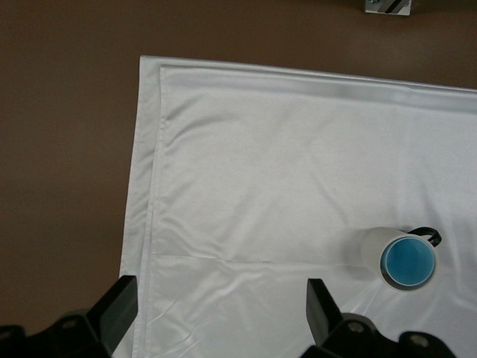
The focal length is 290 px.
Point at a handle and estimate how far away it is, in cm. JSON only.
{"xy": [434, 239], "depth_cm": 46.1}
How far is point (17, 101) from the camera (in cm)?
55.4
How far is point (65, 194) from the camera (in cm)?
55.5
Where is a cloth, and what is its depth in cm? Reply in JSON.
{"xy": [267, 168], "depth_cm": 53.8}
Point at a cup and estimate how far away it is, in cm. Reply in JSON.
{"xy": [401, 257], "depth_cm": 51.1}
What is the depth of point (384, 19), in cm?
52.4
